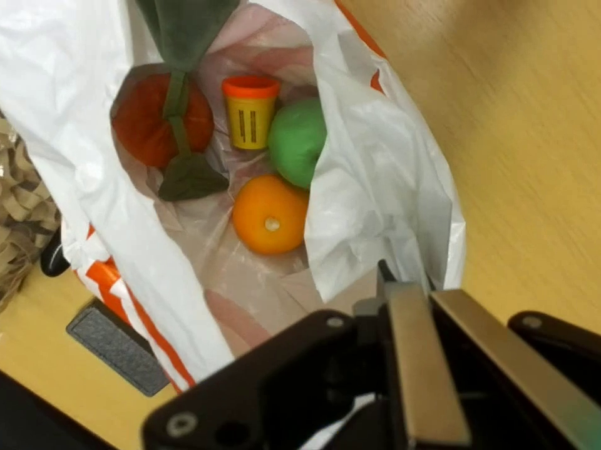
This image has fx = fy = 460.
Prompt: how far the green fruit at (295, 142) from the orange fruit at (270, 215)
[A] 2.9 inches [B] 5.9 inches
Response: [A]

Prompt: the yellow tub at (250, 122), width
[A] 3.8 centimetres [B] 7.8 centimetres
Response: [A]

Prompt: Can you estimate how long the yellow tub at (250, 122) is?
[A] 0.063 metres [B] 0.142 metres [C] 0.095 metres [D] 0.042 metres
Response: [A]

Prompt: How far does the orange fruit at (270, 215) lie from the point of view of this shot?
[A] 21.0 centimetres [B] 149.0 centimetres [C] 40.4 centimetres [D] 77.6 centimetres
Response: [C]

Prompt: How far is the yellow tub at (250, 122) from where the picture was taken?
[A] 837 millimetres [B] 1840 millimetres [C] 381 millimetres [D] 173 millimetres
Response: [C]

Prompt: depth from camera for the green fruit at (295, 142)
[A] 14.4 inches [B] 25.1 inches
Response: [A]

